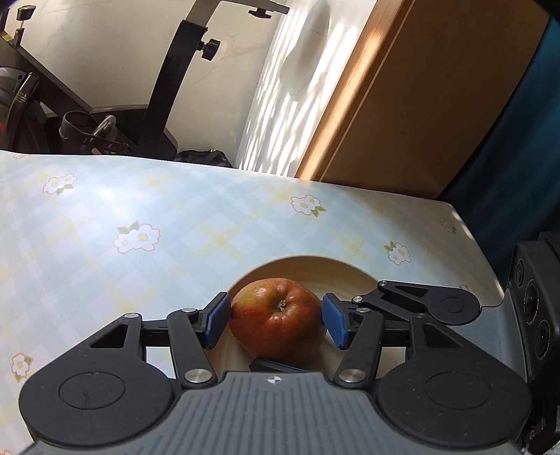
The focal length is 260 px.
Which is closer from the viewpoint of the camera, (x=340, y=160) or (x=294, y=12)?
(x=340, y=160)

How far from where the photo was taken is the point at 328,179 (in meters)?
0.405

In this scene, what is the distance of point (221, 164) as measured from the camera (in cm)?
93.8

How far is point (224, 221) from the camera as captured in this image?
0.264 metres

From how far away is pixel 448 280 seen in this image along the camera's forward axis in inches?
12.53

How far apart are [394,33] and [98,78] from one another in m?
0.882

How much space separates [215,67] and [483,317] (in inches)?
36.22

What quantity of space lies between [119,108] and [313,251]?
1.972 feet

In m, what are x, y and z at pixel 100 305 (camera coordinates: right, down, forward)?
(-0.139, 0.054, 0.169)

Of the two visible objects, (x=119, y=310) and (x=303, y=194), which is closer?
(x=119, y=310)

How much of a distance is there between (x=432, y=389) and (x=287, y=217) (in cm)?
25.7

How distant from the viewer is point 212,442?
0.039 meters

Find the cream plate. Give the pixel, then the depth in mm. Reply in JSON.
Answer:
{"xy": [308, 268], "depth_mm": 228}

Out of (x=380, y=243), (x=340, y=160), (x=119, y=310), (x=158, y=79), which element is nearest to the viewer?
(x=119, y=310)

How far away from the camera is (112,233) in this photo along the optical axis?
21.1 centimetres

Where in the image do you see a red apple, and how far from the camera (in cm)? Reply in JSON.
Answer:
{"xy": [277, 322], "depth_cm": 13.9}

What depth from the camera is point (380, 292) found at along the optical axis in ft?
0.630

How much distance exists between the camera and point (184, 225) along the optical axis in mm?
246

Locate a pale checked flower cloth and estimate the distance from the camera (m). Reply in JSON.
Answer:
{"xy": [140, 196], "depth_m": 0.249}

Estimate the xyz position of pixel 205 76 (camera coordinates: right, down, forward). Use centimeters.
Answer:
(-23.4, -54.1, 73.7)
